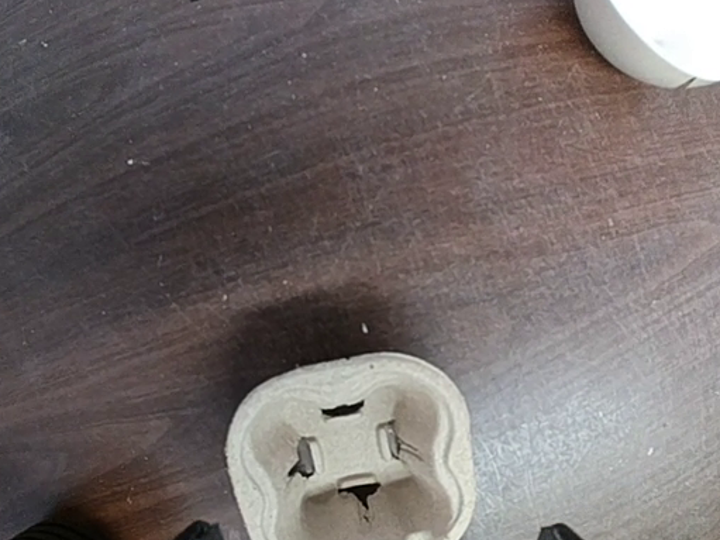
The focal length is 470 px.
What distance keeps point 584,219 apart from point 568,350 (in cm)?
7.3

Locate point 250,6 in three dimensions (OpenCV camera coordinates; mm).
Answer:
(-62, -150, 237)

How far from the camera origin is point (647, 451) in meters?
0.240

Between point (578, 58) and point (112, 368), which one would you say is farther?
point (578, 58)

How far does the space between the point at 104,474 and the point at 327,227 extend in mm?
185

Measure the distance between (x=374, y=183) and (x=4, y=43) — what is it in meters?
0.262

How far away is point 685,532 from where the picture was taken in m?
0.241

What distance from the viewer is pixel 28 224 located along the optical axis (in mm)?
226

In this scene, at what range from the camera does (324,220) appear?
23.5 centimetres

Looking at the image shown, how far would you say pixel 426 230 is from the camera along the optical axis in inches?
9.35

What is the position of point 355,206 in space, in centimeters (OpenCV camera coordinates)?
(-0.2, -3.2, 23.6)

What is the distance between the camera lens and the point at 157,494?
0.735 ft

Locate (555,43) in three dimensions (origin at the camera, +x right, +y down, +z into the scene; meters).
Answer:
(0.115, -0.138, 0.246)

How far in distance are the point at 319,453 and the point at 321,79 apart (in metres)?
0.192

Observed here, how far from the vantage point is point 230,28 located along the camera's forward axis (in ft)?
0.775

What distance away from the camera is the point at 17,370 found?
0.728 feet

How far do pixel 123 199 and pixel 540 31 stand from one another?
0.834 ft

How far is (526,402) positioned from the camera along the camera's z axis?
0.778 feet

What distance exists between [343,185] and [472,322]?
0.096 m
